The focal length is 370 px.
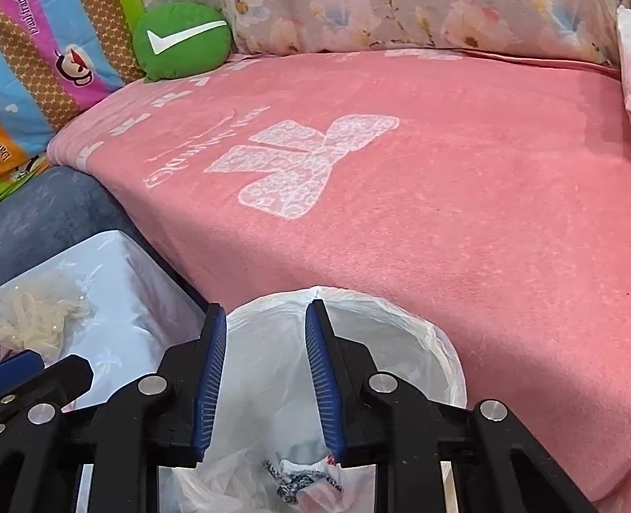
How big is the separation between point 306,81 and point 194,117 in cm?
26.1

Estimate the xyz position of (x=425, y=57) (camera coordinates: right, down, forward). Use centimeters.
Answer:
(26.9, -44.6, 73.5)

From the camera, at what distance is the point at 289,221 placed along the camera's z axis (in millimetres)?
412

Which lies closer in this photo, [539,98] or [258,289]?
[258,289]

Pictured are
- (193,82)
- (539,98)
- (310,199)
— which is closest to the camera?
(310,199)

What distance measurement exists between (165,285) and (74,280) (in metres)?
0.150

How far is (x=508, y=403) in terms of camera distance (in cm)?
28.6

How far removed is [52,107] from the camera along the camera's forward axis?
2.843ft

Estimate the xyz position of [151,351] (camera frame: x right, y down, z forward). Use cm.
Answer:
(-17.6, 10.7, 36.8)

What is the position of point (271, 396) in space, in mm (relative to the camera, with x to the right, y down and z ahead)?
(-51, 176, 439)

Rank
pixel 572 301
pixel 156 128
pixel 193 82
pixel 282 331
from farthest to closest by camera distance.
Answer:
pixel 193 82 > pixel 156 128 > pixel 282 331 > pixel 572 301

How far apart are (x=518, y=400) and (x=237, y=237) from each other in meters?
0.353

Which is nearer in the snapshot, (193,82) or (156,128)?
(156,128)

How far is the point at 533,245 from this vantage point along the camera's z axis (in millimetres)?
317

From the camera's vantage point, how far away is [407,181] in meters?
0.428

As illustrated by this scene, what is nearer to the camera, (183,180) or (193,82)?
(183,180)

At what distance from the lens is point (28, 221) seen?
0.689 m

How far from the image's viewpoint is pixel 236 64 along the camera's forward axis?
1064 mm

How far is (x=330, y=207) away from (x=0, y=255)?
745 mm

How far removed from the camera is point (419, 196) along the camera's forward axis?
404mm

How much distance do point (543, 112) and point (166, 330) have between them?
64.6cm

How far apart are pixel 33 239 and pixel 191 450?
2.796 feet

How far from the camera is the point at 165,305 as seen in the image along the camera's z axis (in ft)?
1.716
